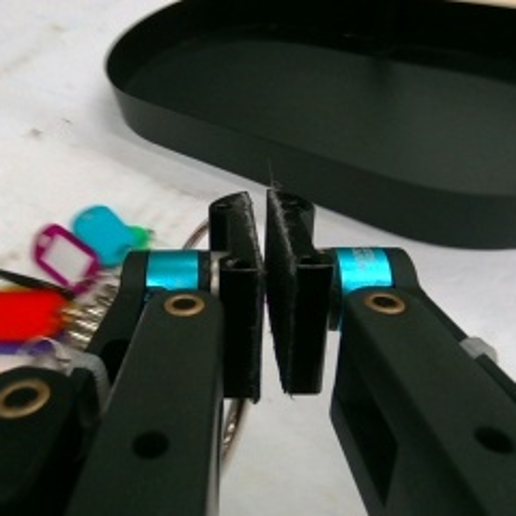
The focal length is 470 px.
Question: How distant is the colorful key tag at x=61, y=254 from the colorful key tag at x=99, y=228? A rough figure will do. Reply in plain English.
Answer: About 3 centimeters, straight-line.

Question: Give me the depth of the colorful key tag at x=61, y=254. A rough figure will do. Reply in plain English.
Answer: Approximately 23 centimeters.

